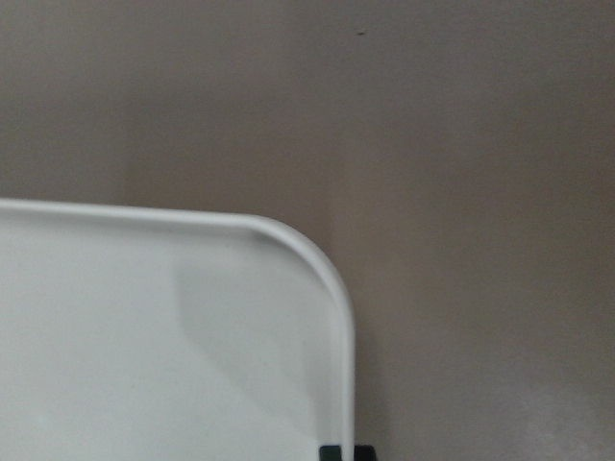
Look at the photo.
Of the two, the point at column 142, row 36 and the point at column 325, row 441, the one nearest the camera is the point at column 325, row 441.
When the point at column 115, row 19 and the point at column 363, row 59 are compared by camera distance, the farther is the point at column 115, row 19.
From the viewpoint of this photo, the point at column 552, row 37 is 201 millimeters away.
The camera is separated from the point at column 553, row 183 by 213 millimeters.
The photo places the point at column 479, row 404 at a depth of 242 millimeters.
